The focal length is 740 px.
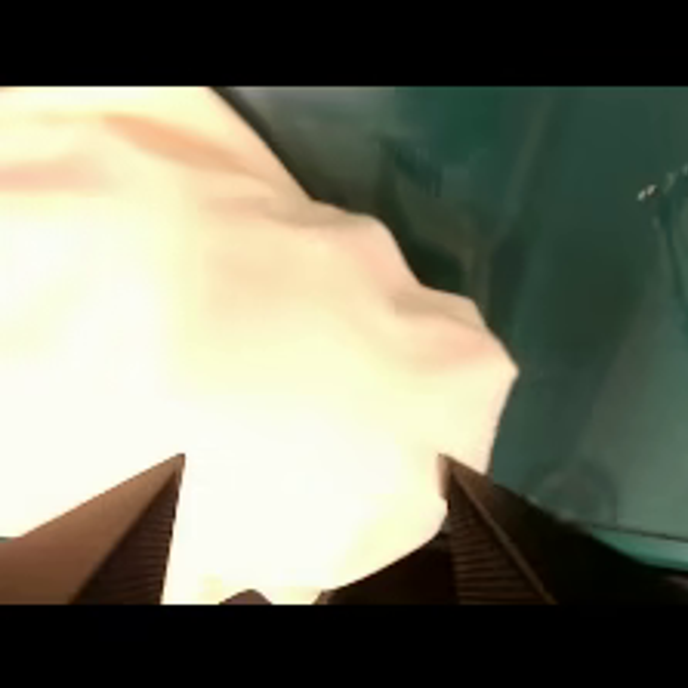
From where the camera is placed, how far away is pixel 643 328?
259 millimetres

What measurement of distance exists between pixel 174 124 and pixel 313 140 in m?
0.04

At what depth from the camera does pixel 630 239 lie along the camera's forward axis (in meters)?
0.24

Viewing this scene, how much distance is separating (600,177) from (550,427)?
0.317 ft

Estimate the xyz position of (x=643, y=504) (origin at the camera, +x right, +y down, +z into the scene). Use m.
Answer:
(0.119, 0.064, 0.298)

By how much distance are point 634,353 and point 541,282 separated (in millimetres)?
44

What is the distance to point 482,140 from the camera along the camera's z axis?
0.766ft

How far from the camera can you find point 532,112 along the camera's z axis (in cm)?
22.8

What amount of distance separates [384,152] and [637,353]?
4.50 inches

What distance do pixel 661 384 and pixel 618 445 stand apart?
30mm

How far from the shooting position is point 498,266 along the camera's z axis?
0.829 ft

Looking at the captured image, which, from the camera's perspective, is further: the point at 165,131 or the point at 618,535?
the point at 618,535

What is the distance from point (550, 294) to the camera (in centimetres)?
25.6

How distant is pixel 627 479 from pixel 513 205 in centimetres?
12.4

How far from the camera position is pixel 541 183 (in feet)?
0.78

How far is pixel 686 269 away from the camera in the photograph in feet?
0.81

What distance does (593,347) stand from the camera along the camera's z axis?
0.27m

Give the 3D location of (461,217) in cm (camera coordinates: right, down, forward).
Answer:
(3.8, -4.2, 24.6)

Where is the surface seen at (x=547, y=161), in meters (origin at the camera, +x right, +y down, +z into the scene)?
(0.064, -0.057, 0.235)
